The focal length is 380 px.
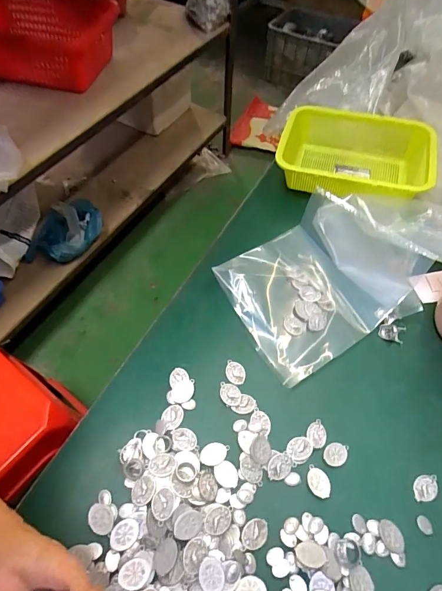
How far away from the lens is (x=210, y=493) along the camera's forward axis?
430mm

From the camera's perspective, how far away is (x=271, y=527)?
16.64 inches

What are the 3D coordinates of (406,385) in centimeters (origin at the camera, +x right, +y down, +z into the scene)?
(25.8, 12.4, 52.7)

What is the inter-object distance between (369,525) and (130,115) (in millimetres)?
1533

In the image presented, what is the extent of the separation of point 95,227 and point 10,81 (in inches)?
18.90

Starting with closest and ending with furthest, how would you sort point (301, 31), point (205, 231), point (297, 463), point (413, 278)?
point (297, 463), point (413, 278), point (205, 231), point (301, 31)

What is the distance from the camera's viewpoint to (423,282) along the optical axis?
1.996ft

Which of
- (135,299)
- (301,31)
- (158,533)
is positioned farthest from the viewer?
(301,31)

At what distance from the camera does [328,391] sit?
50.3cm

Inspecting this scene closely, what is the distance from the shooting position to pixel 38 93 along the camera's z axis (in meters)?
1.137

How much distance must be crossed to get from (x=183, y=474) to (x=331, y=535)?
0.176m

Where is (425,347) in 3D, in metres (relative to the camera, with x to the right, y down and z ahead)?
(0.303, 0.076, 0.562)

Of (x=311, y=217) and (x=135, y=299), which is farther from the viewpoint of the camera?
(x=135, y=299)

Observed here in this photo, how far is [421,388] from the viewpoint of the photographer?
0.527 metres

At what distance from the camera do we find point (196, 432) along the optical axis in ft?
1.550

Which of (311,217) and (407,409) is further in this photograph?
(311,217)

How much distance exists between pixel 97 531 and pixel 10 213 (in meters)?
1.208

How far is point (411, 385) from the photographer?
0.528 m

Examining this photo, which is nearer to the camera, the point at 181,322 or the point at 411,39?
the point at 181,322

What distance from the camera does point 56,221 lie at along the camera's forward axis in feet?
4.229

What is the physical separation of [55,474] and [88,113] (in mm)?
972

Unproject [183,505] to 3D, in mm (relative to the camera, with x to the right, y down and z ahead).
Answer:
(-42, 231, 419)

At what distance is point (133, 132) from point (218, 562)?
1.572 meters
